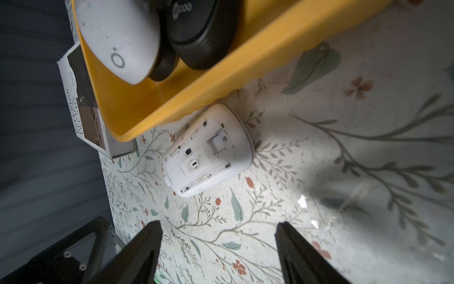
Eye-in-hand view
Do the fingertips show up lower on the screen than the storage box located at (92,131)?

yes

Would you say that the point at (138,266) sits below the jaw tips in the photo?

yes

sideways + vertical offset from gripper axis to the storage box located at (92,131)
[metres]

0.248 m to the left; 0.037 m down

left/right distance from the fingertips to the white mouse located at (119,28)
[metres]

0.072 m to the left

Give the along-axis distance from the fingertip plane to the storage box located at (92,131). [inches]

8.5 in

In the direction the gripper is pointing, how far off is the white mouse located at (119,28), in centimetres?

7.0 cm

